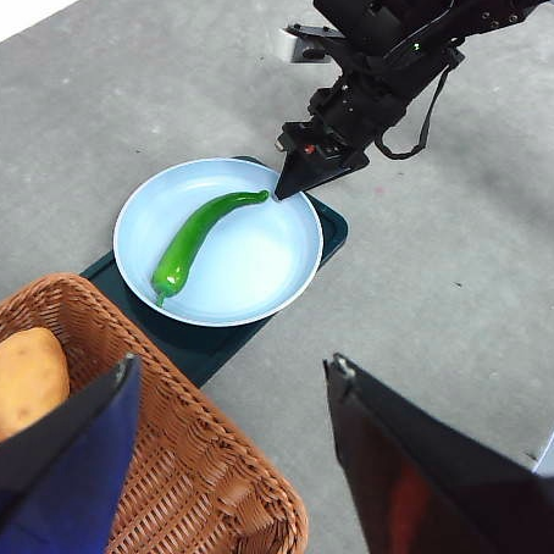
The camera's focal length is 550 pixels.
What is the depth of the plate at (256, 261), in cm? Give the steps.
Physical size ≈ 20.2 cm
Edges: (114, 242), (322, 242)
Size in pixels = 322 − 114 = 208 px
Distance from the camera = focal length × physical size ÷ size in pixels = 550 × 20.2 ÷ 208 = 53.4 cm
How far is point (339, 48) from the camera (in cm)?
43.5
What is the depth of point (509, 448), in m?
0.45
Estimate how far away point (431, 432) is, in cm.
9.2
